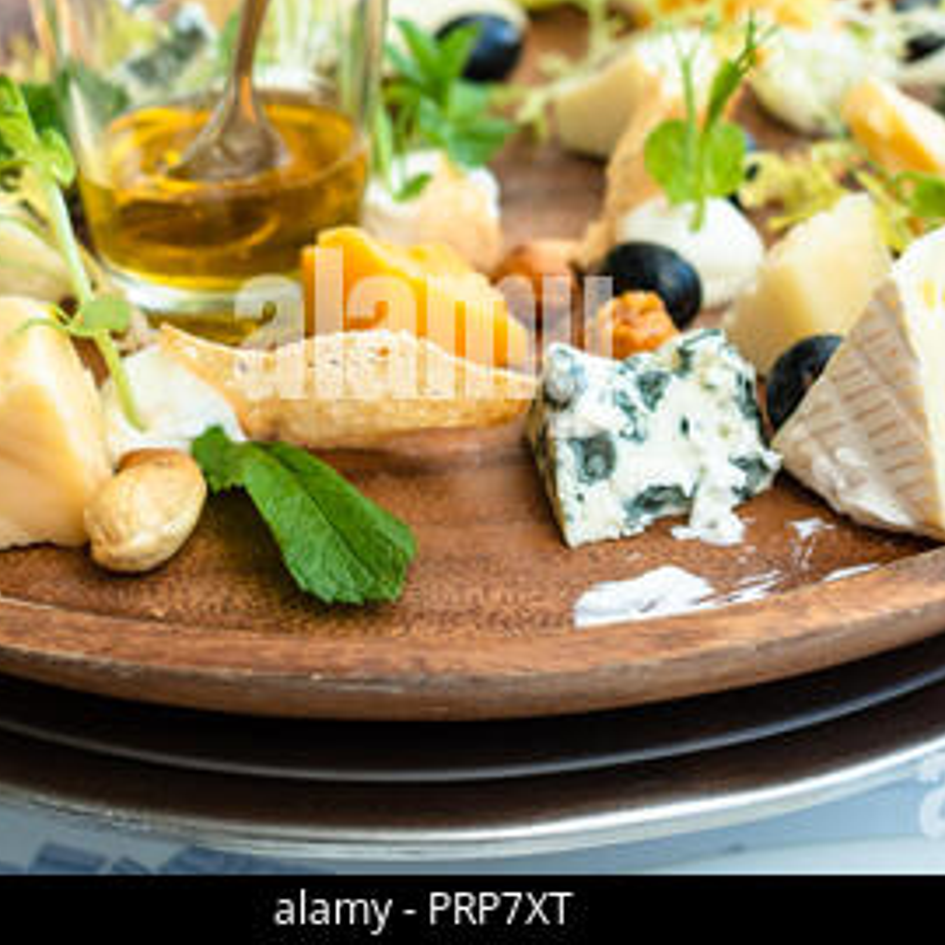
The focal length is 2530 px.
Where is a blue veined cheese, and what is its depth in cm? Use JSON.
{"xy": [649, 439], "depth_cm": 34.7}
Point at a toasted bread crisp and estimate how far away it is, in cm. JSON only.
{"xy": [351, 386], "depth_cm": 35.0}
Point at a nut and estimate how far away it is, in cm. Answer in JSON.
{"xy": [145, 512], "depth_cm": 33.3}
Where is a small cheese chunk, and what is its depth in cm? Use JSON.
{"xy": [918, 400], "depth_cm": 33.2}
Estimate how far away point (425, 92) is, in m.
0.432
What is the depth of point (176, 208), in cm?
38.3
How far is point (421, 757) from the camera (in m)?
0.312
